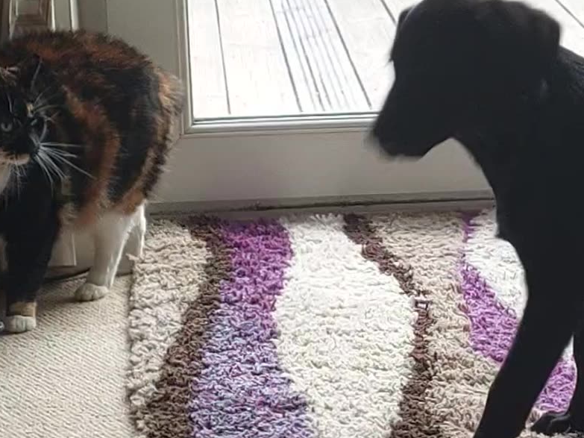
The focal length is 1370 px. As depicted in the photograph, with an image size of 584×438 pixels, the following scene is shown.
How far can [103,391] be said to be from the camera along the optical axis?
6.26ft

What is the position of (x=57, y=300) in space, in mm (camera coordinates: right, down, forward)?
(-391, 136, 2299)

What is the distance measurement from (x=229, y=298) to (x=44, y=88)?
17.4 inches

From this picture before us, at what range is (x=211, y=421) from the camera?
1760 millimetres

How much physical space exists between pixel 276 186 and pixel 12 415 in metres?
0.94

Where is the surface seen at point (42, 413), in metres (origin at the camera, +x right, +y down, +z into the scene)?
(-0.33, 0.26, 1.84)

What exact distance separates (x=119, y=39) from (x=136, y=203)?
0.95ft

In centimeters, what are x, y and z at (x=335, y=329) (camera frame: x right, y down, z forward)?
(7, 17, 209)

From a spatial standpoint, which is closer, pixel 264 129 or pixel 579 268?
pixel 579 268

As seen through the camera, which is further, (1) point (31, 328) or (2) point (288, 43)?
(2) point (288, 43)

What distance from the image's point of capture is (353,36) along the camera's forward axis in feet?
8.84

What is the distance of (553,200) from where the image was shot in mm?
1431

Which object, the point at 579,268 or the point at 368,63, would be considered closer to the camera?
the point at 579,268

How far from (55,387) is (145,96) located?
0.55 meters

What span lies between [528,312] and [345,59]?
132 cm

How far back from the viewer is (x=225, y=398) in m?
1.84

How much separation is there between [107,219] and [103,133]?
0.16 metres

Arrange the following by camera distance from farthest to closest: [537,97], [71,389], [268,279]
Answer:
[268,279] > [71,389] > [537,97]

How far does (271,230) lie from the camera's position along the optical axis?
2.56m

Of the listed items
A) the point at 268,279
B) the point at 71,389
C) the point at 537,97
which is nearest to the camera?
the point at 537,97

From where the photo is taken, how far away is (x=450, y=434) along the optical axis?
169cm

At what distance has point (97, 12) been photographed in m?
2.53

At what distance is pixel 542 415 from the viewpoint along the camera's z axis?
5.64 feet
